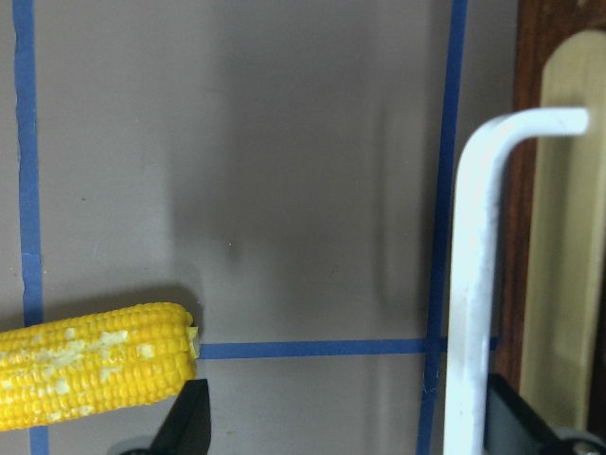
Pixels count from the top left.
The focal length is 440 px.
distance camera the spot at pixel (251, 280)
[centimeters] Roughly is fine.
Around 26 centimeters.

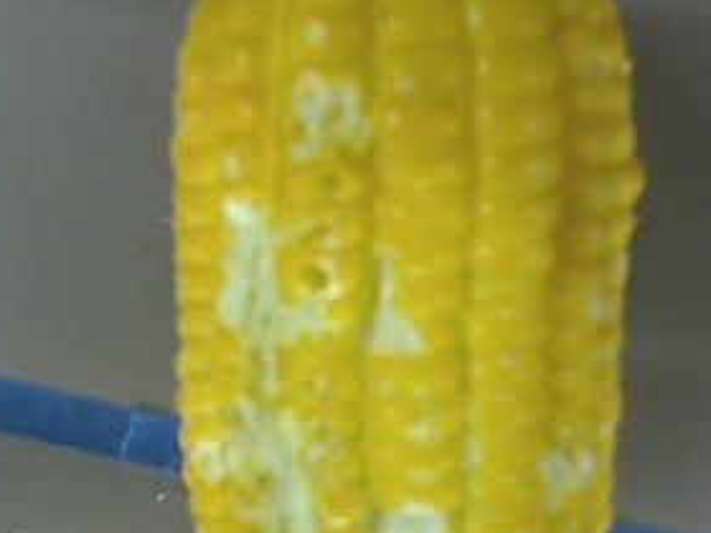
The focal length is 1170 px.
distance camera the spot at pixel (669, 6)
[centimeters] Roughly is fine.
Around 19 centimeters.

